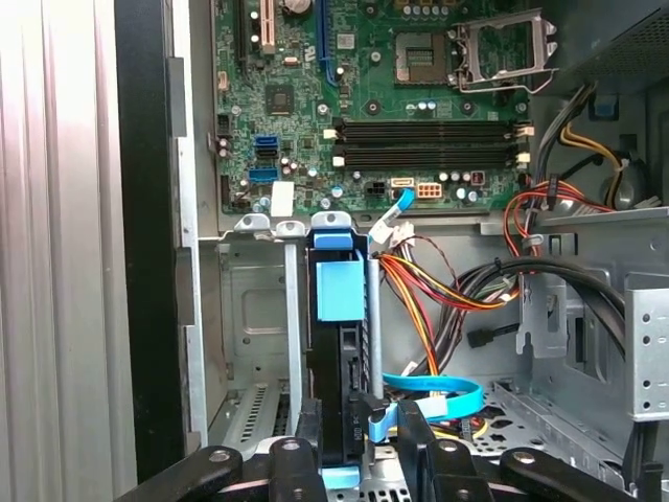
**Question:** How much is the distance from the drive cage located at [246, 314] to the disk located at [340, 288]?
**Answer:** 17.2 centimetres

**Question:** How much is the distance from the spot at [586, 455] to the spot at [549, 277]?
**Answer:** 11.5 centimetres

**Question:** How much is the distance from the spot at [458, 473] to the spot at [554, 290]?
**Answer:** 23.3 centimetres

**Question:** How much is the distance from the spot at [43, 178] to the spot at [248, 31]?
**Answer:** 19.8 centimetres

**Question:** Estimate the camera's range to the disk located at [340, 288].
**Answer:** 18.2 centimetres

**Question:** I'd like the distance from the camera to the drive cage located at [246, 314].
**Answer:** 33.4 centimetres

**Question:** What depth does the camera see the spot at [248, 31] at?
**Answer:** 30.9 centimetres

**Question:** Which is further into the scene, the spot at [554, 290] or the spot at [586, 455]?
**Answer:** the spot at [554, 290]

